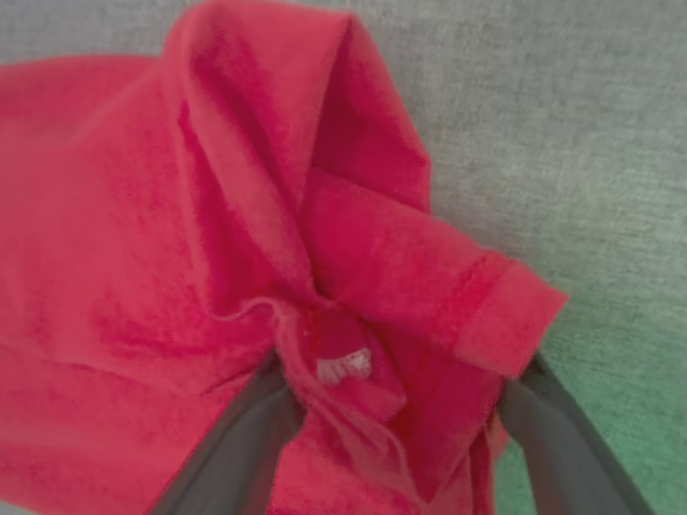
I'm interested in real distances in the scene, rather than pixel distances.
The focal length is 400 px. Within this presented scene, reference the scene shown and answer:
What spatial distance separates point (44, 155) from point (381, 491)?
0.406 feet

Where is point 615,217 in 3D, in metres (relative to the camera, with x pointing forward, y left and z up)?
(0.077, -0.057, 0.008)

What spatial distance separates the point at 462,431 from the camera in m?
0.085

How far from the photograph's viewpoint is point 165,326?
0.354 ft

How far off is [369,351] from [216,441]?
1.33 inches

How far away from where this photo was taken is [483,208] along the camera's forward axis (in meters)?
0.086

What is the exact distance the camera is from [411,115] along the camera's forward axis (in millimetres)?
90

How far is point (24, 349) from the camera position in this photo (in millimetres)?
128

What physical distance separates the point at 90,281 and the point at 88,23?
2.92 inches

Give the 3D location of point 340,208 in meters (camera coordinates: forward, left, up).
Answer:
(0.087, 0.001, 0.011)

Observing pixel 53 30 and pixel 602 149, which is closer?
pixel 602 149

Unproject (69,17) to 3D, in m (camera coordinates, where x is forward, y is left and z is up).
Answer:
(0.122, 0.080, 0.071)

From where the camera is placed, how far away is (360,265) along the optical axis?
0.086 metres

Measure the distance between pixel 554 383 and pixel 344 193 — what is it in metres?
0.058

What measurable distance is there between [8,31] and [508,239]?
164mm

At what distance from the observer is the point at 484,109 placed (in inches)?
3.32

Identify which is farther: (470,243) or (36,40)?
(36,40)

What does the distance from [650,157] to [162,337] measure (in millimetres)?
121

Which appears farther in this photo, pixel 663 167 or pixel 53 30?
pixel 53 30

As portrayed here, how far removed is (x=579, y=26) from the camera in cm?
7.7

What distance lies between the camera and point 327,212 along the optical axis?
88 millimetres
